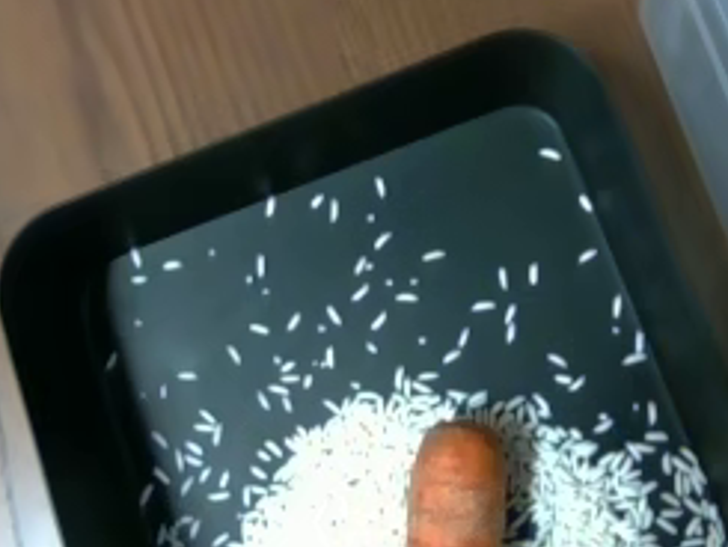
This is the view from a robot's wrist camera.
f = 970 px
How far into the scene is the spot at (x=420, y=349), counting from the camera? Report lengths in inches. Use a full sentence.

The estimated depth of the spot at (x=420, y=349) from the camera is 11.9 in.

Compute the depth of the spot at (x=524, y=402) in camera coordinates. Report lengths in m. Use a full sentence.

Looking through the camera, the spot at (x=524, y=402) is about 0.296 m away.

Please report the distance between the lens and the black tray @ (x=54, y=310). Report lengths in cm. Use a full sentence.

The estimated depth of the black tray @ (x=54, y=310) from the camera is 30.3 cm.

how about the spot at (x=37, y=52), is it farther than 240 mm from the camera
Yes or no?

yes

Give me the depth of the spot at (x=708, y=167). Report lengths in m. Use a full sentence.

The spot at (x=708, y=167) sits 0.290 m from the camera.

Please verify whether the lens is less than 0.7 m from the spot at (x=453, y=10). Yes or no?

yes

